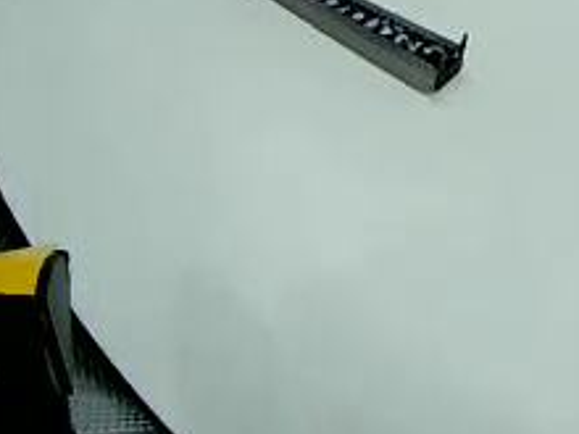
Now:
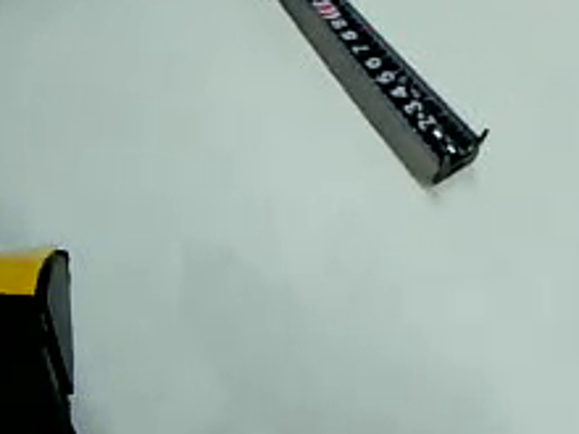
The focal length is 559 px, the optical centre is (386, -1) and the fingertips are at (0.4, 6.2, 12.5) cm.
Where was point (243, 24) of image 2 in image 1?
[233, 19]
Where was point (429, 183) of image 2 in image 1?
[430, 92]
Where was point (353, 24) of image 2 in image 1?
out of view
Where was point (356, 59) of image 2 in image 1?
[343, 16]
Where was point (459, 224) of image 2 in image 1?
[463, 115]
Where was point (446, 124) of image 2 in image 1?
[432, 44]
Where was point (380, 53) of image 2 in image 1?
[361, 8]
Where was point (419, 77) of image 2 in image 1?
[399, 16]
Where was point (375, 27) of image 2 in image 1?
out of view
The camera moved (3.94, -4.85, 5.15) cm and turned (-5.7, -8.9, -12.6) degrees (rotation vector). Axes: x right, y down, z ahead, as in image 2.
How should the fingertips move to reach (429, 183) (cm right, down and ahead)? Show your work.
Match in image 1: (430, 92)
Lens distortion: small
Corrected for the turn = (430, 92) rotated by (5.7, 8.9, 12.6) degrees = (502, 54)
Parallax in y = 54 - 183 = -129 px
Pixels from centre = 54 - (-1) = 55 px
Depth = (focal length · move down - pixels from centre · move ahead) / parallax = (559 · (-4.85) - 55 · 5.15) / (-129) = (-2711.15 - 283.25) / (-129) = -2994.4 / (-129) = 23.2 cm
Right of the camera ≈ 1.8 cm
Down from the camera ≈ 7.9 cm
Offset = (right, down, depth) - fingertips = (1.8, 7.9, 23.2) - (0.4, 6.2, 12.5) = (1.4, 1.7, 10.7) cm
Between the fingers? no
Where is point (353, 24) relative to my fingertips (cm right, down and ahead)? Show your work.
Match in image 1: out of view, so can't triangulate
Depth by eye ≈ 27.1 cm
Right of the camera = (x - centre x) · depth / focal length = (353 - 386) · 27.1 / 559 = -1.6 cm
Down from the camera = (y - centre y) · depth / focal length = (24 - (-1)) · 27.1 / 559 = 1.2 cm
Offset = (right, down, depth) - fingertips = (-1.6, 1.2, 27.1) - (0.4, 6.2, 12.5) = (-2.0, -5.0, 14.6) cm
Between the fingers? no
